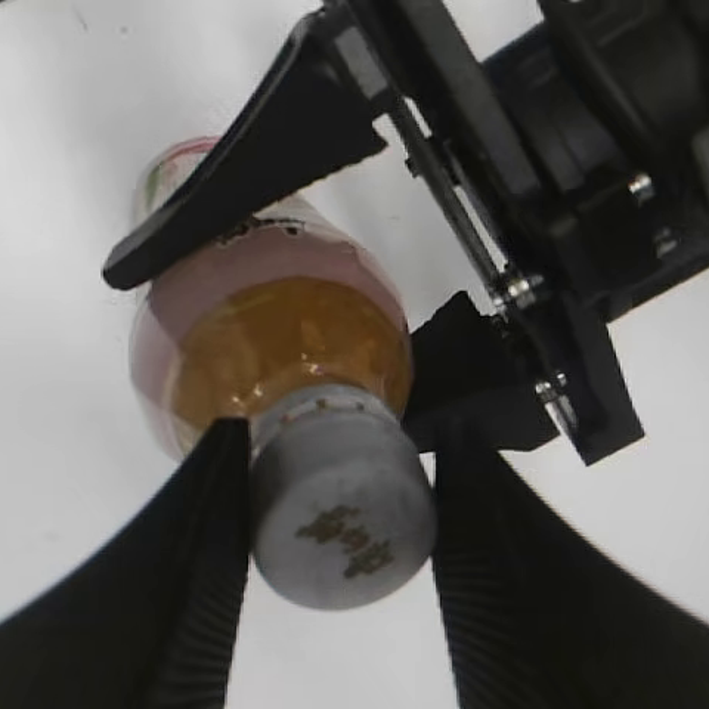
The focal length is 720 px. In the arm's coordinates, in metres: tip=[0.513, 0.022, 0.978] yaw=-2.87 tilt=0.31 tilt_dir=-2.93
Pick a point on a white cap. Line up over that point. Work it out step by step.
White cap: at (344, 517)
Spot straight below the gripper: (345, 479)
Gap right in the image ≈ -0.004 m
Gap up in the image ≈ 0.004 m
Image right, in the arm's axes = (cos(yaw), sin(yaw)) = (cos(-2.87), sin(-2.87)) = (-0.963, -0.268)
Image up, in the arm's axes = (-sin(yaw), cos(yaw)) = (0.268, -0.963)
Move = gap right × image right + gap up × image up = -0.004 × (-0.963, -0.268) + 0.004 × (0.268, -0.963) = (0.005, -0.003) m
New position = tip + move = (0.513, 0.022) + (0.005, -0.003) = (0.518, 0.019) m
Length of the move = √(0.005² + (-0.003)²) = 0.006 m
Lined up already (within 0.02 m)? 0.006 < 0.02, so yes
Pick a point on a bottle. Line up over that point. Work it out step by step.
Bottle: at (268, 333)
Spot straight below the gripper: (345, 479)
Gap right in the image ≈ -0.005 m
Gap up in the image ≈ 0.015 m
Image right, in the arm's axes = (cos(yaw), sin(yaw)) = (cos(-2.87), sin(-2.87)) = (-0.963, -0.268)
Image up, in the arm's axes = (-sin(yaw), cos(yaw)) = (0.268, -0.963)
Move = gap right × image right + gap up × image up = -0.005 × (-0.963, -0.268) + 0.015 × (0.268, -0.963) = (0.009, -0.013) m
New position = tip + move = (0.513, 0.022) + (0.009, -0.013) = (0.522, 0.009) m
Length of the move = √(0.009² + (-0.013)²) = 0.016 m
Lined up already (within 0.02 m)? 0.016 < 0.02, so yes
